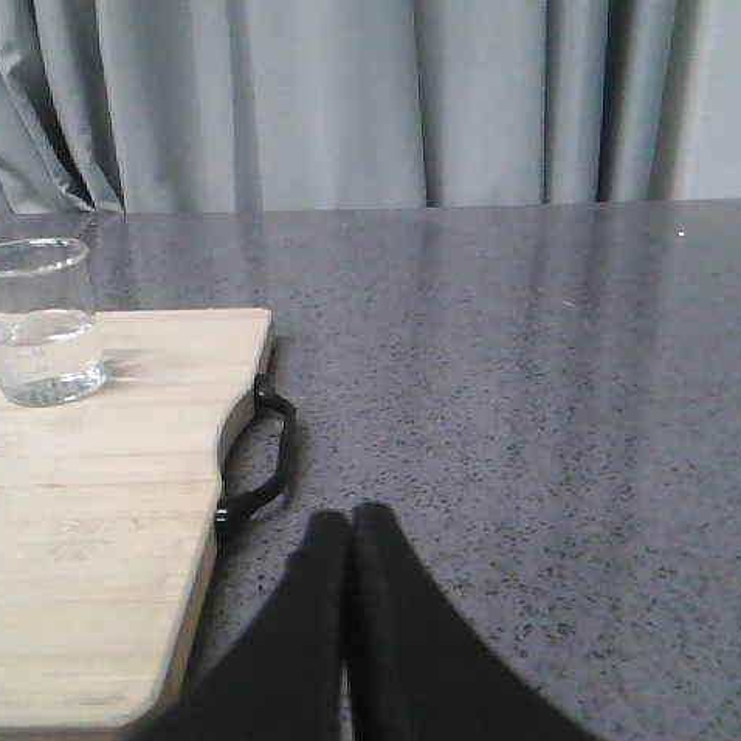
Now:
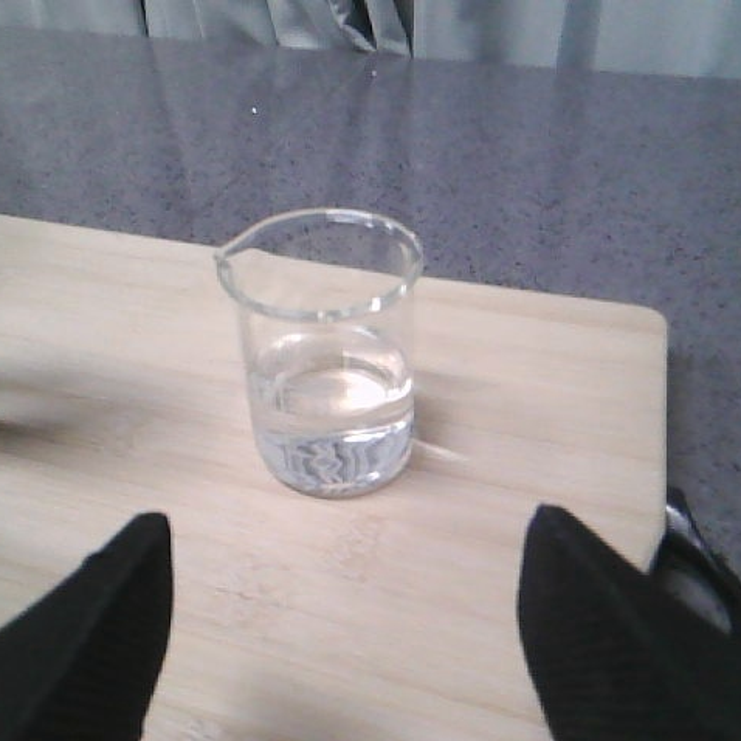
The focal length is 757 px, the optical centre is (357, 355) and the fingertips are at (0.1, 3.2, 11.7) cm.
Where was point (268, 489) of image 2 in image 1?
[10, 409]
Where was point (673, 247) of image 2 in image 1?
[296, 292]
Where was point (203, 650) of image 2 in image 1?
out of view
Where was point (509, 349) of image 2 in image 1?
[174, 334]
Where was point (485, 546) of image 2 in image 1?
[145, 407]
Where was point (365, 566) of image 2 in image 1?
[71, 425]
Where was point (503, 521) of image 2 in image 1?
[158, 397]
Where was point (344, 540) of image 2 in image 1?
[59, 418]
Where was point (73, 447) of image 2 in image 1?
out of view
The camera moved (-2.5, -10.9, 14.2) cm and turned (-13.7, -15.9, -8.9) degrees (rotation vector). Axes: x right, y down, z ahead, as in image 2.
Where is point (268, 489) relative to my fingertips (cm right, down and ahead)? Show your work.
In image 1: (10, 409)
Lens distortion: small
With the camera's turn undone = (10, 409) rotated by (13.7, 15.9, 8.9) degrees = (247, 194)
Shift in y = 194 - 489 = -295 px
Pixels from centre = 194 - 355 = -161 px
Depth = (focal length * move down - pixels from centre * move ahead) / shift = (757 * (-10.9) - (-161) * 14.2) / (-295) = (-8251.3 - (-2286.2)) / (-295) = -5965.1 / (-295) = 20.2 cm
Right of the camera = (x - centre x) * depth / focal length = (268 - 357) * 20.2 / 757 = -2.4 cm
Down from the camera = (y - centre y) * depth / focal length = (489 - 355) * 20.2 / 757 = 3.6 cm
Offset = (right, down, depth) - fingertips = (-2.4, 3.6, 20.2) - (0.1, 3.2, 11.7) = (-2.5, 0.4, 8.5) cm
Between the fingers? no
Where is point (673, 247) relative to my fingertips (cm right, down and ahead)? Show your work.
In image 1: (296, 292)
Lens distortion: small
With the camera's turn undone = (296, 292) rotated by (13.7, 15.9, 8.9) degrees = (537, 106)
Shift in y = 106 - 247 = -141 px
Pixels from centre = 106 - 355 = -249 px
Depth = (focal length * move down - pixels from centre * move ahead) / shift = (757 * (-10.9) - (-249) * 14.2) / (-141) = (-8251.3 - (-3535.8)) / (-141) = -4715.5 / (-141) = 33.4 cm
Right of the camera: about 13.8 cm
Down from the camera: about -4.7 cm
Offset = (right, down, depth) - fingertips = (13.8, -4.7, 33.4) - (0.1, 3.2, 11.7) = (13.7, -7.9, 21.7) cm
Between the fingers? no
